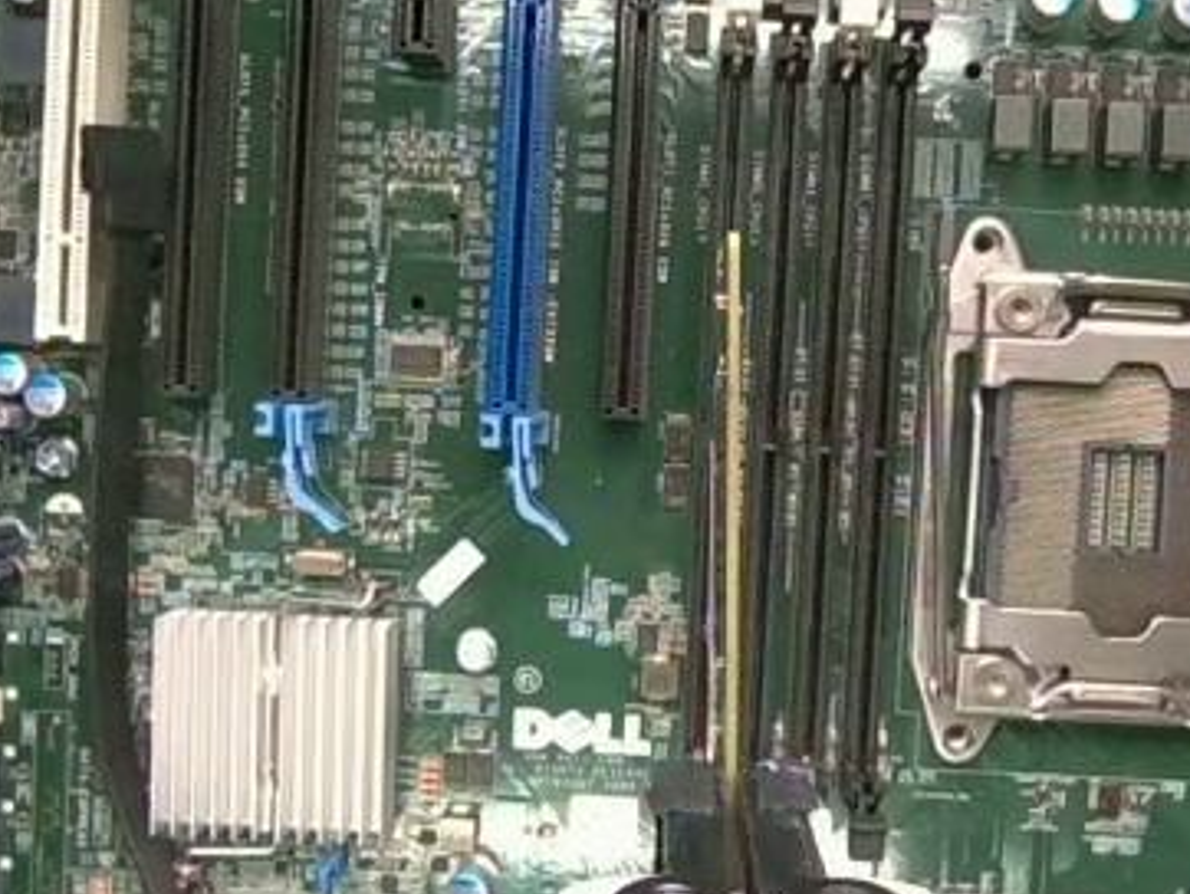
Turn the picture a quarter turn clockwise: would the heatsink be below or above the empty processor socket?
above
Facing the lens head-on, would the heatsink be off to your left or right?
right
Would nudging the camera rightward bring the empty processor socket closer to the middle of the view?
yes
